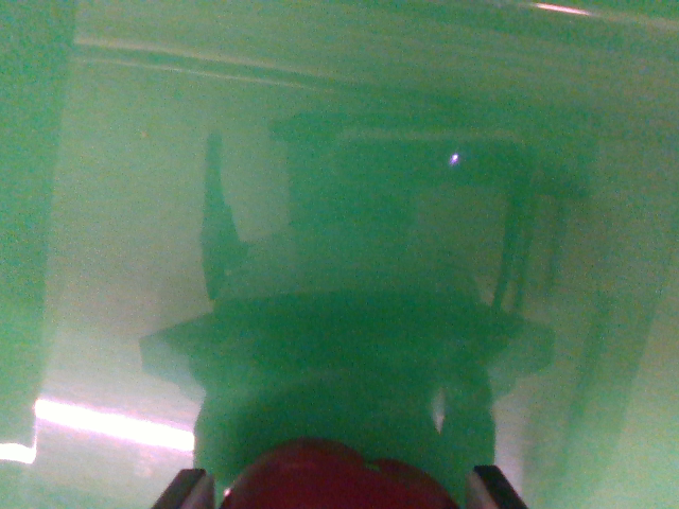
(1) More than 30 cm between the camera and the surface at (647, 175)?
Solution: nope
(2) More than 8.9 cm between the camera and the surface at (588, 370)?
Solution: yep
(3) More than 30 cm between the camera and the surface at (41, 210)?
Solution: nope
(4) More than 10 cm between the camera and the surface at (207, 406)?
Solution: yep
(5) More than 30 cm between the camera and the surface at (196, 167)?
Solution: nope
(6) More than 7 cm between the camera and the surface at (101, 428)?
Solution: yep
